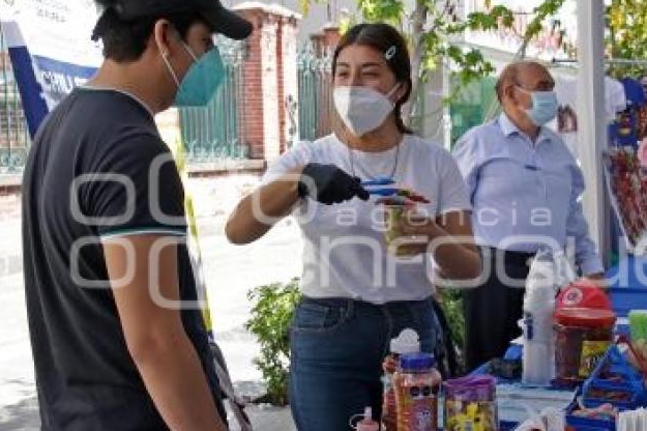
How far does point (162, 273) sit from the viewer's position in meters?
1.36

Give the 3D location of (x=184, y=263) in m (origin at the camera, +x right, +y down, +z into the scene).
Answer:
(-0.23, 0.08, 1.48)

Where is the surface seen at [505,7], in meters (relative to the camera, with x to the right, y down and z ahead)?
(1.04, -1.19, 5.14)

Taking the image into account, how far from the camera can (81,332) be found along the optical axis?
56.6 inches

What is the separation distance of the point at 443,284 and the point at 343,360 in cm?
82

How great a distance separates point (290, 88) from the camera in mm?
13344

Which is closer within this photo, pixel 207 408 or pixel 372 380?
pixel 207 408

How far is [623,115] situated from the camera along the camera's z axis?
556 centimetres

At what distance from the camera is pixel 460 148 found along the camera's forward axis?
12.1 ft

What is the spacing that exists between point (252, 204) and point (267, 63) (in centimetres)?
1088

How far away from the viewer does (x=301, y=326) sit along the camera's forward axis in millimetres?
2233

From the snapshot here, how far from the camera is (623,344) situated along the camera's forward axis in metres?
2.11

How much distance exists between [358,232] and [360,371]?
338 millimetres

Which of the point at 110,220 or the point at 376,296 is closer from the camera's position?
the point at 110,220

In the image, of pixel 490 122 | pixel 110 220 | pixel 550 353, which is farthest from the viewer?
pixel 490 122

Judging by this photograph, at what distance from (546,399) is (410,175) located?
0.66 meters

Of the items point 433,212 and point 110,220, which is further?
point 433,212

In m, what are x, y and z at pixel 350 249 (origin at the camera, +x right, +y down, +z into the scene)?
(0.07, 0.08, 2.22)

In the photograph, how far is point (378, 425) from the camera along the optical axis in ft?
5.55

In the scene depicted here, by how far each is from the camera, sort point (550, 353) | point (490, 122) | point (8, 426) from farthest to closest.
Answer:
point (8, 426)
point (490, 122)
point (550, 353)

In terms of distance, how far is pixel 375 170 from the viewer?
2.30 metres

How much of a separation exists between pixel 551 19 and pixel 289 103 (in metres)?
7.41

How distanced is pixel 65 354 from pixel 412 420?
0.59 metres
